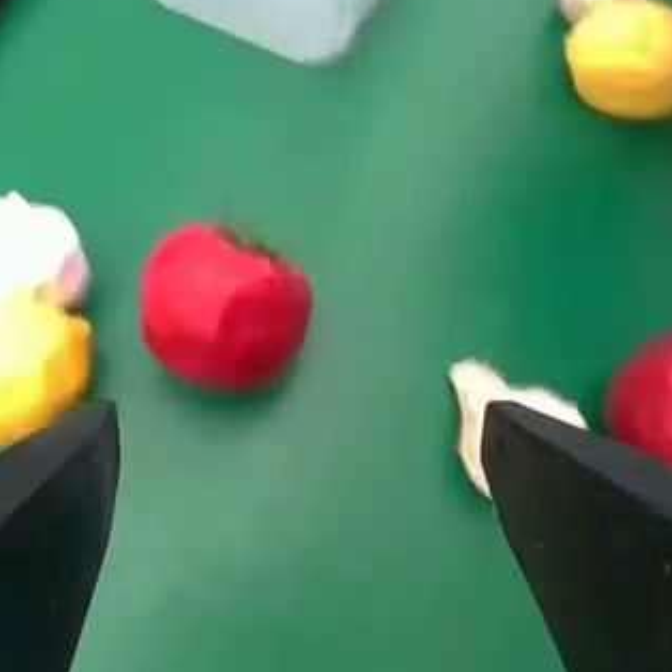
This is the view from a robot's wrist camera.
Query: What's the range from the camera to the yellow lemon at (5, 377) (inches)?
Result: 10.2 inches
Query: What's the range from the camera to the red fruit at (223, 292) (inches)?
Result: 10.0 inches
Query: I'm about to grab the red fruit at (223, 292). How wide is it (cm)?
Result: 6.6 centimetres
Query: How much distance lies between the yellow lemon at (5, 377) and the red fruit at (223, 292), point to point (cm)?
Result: 8.8 centimetres
